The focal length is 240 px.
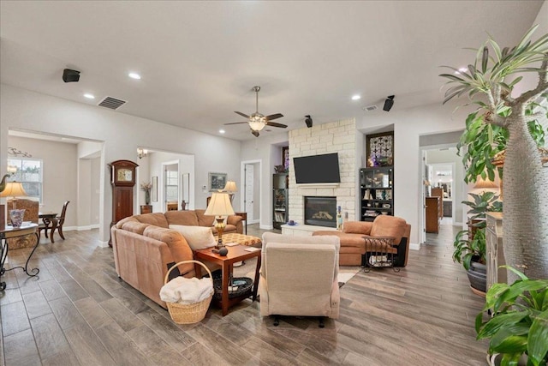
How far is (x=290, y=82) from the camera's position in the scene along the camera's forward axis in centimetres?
406

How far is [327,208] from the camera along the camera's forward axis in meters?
6.71

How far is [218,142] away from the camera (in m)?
8.03

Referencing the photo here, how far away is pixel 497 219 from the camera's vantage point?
213cm

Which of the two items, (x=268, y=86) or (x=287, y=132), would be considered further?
(x=287, y=132)

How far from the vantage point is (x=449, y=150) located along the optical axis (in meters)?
8.88

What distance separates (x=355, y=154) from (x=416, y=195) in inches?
66.3

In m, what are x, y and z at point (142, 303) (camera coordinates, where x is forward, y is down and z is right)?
(2.82, 1.43, -1.56)

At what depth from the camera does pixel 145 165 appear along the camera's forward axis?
33.4ft

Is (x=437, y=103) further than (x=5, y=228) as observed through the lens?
Yes

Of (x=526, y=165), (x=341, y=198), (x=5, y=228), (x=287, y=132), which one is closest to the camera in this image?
(x=526, y=165)

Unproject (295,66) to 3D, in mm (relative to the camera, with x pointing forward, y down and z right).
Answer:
(3518, -1727, 324)

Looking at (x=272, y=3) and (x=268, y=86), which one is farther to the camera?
(x=268, y=86)

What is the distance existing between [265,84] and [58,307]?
415 cm

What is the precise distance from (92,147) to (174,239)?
615cm

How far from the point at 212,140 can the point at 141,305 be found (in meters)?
5.84

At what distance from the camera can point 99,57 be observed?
10.8ft

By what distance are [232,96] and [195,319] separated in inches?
151

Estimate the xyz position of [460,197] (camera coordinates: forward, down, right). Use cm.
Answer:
(861, 53, 676)

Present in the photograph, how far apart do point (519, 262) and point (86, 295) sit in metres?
4.24

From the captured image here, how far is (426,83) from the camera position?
4.09 m

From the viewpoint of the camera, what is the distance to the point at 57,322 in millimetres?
2402

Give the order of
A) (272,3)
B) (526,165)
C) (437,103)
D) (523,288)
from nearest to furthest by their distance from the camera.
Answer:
(523,288) < (526,165) < (272,3) < (437,103)
